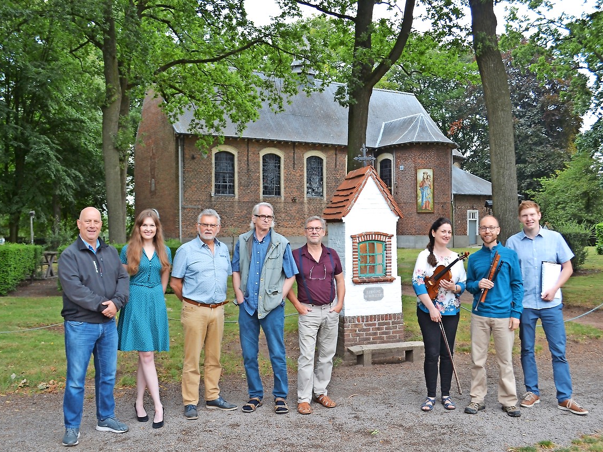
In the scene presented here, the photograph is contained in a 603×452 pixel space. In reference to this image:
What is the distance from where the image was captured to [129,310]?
184 inches

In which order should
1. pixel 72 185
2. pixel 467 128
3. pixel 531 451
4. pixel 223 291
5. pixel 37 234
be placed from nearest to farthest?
pixel 531 451 → pixel 223 291 → pixel 72 185 → pixel 37 234 → pixel 467 128

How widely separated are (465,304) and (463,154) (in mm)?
31104

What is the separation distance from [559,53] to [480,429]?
14072 mm

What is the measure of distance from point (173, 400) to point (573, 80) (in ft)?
52.8

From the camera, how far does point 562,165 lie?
114 ft

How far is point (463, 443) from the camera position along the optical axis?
13.7ft

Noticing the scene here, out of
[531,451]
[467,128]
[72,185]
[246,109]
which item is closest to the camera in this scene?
[531,451]

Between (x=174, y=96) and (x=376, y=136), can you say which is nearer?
(x=174, y=96)

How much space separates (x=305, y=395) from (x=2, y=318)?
24.7ft

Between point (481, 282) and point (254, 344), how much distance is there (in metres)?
2.36

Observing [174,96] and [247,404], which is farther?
[174,96]

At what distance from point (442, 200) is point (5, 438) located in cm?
2623

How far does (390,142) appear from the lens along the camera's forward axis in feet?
93.8

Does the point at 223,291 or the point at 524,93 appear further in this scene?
the point at 524,93

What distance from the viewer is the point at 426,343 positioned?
4980 millimetres

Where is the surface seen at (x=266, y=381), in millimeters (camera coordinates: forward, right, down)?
(6104, -429, 1910)

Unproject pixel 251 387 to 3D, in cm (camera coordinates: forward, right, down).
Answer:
(517, -52, 168)

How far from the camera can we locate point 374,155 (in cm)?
2994

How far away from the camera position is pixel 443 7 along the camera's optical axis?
40.8 ft

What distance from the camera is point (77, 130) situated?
24.1 m

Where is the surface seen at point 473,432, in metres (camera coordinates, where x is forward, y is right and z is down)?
(4.41, 1.54, 1.84)

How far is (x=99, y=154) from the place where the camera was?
998 inches
